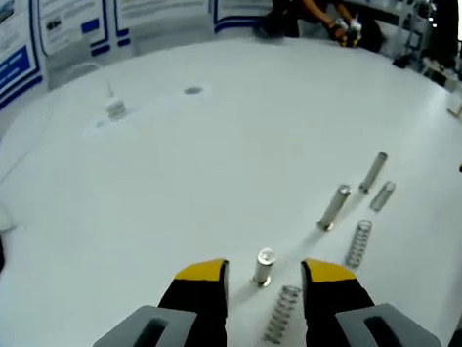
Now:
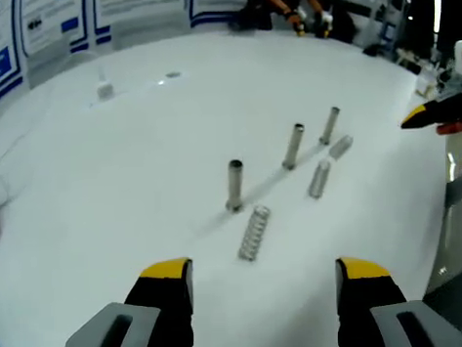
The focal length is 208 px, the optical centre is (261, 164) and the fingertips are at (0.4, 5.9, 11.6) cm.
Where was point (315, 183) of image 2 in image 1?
[354, 248]
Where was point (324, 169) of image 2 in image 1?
[365, 230]
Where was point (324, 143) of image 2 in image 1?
[364, 190]
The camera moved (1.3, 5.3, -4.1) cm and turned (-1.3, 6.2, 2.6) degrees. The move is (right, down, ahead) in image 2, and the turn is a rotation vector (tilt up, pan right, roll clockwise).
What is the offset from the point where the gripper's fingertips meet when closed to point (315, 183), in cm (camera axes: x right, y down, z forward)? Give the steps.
Same point in image 1: (354, 248)
Lens distortion: too large to triangulate
Depth by eye ≈ 22.5 cm
Right of the camera ≈ 6.0 cm
Down from the camera ≈ 2.1 cm
From the fingertips = (right, down, depth) - fingertips = (6.0, 2.1, 22.5) - (0.4, 5.9, 11.6) = (5.6, -3.8, 10.9) cm
Between the fingers? no
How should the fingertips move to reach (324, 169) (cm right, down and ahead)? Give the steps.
Same point in image 1: (365, 230)
Lens distortion: too large to triangulate
Depth by eye ≈ 24.0 cm
Right of the camera ≈ 7.6 cm
Down from the camera ≈ 0.7 cm
From the fingertips = (right, down, depth) - fingertips = (7.6, 0.7, 24.0) - (0.4, 5.9, 11.6) = (7.2, -5.2, 12.4) cm
Between the fingers? no
